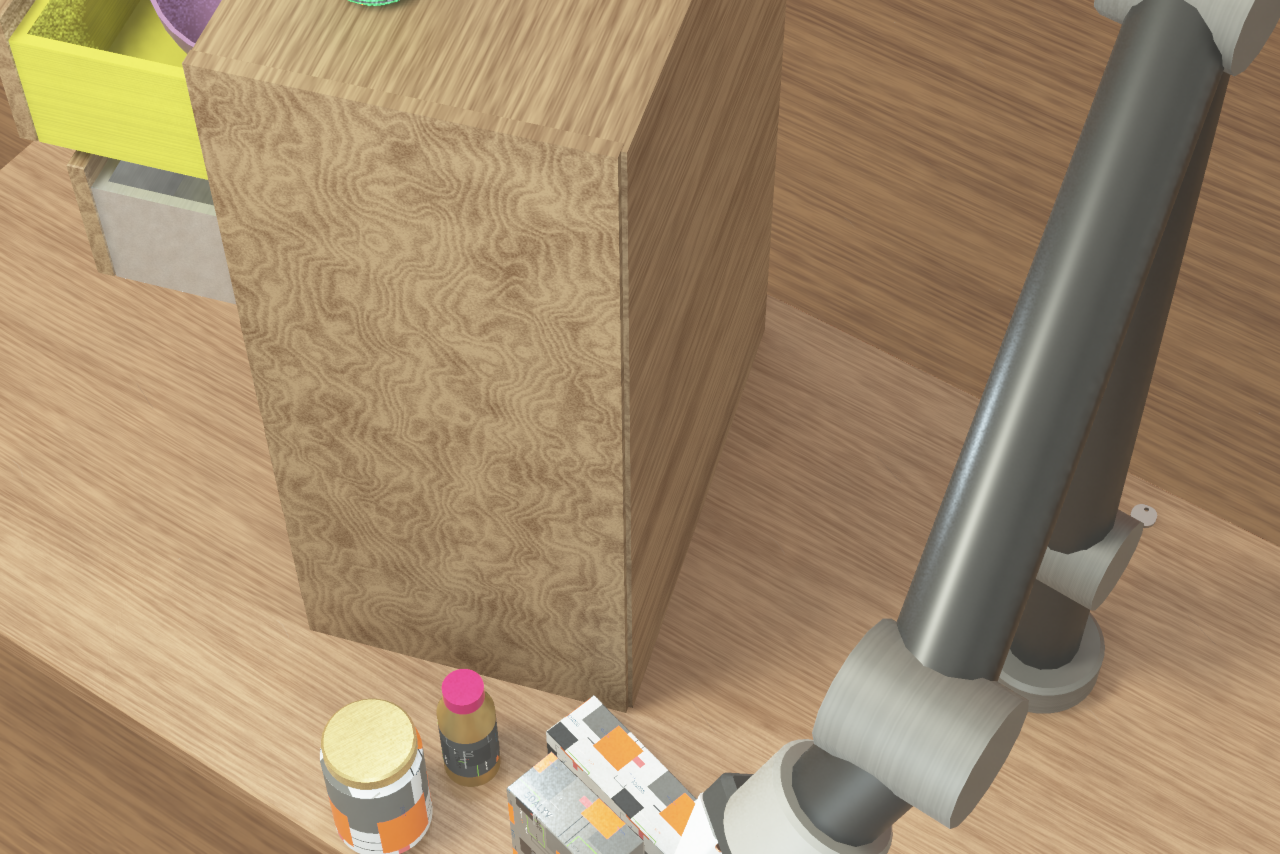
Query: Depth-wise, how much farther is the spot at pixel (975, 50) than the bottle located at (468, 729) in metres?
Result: 1.76 meters.
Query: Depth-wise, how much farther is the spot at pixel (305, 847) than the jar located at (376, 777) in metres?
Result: 1.03 meters.
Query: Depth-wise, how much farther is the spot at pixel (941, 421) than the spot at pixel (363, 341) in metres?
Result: 0.44 meters.
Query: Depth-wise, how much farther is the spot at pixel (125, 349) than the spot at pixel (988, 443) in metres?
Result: 0.83 meters.
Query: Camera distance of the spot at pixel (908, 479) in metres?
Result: 1.83 meters.
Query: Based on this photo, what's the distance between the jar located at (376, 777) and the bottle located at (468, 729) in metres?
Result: 0.09 meters.
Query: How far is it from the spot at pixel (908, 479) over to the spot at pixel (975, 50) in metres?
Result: 1.67 meters.
